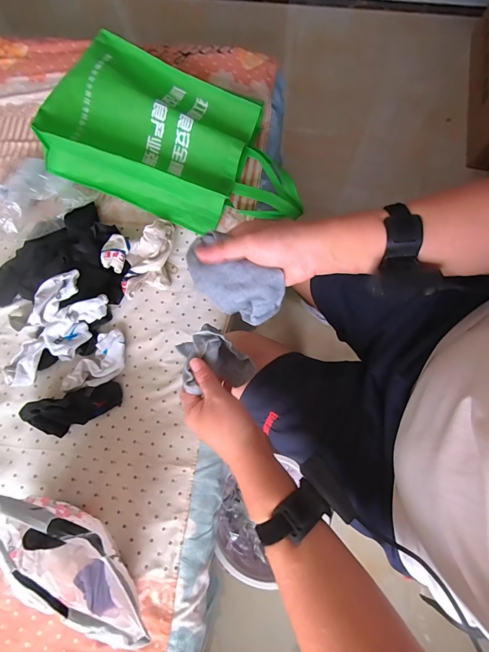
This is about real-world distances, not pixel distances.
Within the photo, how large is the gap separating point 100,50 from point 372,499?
88.2 cm

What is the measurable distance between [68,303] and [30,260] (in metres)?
0.140

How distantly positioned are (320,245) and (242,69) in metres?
0.583

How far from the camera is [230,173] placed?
0.659m

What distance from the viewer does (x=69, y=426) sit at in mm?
588

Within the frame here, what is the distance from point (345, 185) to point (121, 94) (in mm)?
802

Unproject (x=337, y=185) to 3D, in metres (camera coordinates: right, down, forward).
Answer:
(0.329, -0.495, 1.164)

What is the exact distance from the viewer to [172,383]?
1.973 feet

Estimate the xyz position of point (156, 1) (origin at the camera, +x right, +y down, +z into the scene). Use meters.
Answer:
(-0.363, -1.331, 1.350)

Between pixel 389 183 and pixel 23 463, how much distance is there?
129.5cm

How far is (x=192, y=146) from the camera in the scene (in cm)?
64.3

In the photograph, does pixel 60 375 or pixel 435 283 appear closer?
pixel 435 283

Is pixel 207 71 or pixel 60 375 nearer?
pixel 60 375

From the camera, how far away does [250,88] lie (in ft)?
2.292

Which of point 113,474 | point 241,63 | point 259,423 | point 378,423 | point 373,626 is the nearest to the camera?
point 373,626

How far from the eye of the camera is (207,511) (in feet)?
1.883

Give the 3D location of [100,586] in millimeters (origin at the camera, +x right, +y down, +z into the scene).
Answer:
(-215, 388, 491)

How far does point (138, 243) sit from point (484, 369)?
1.880ft

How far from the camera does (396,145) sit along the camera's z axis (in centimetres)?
117.3

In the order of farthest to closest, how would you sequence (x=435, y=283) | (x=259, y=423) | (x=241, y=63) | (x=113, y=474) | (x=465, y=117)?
(x=465, y=117) → (x=241, y=63) → (x=113, y=474) → (x=259, y=423) → (x=435, y=283)

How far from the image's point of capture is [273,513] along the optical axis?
12.71 inches

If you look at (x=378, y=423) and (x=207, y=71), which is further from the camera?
(x=207, y=71)

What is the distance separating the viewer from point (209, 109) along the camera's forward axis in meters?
0.653
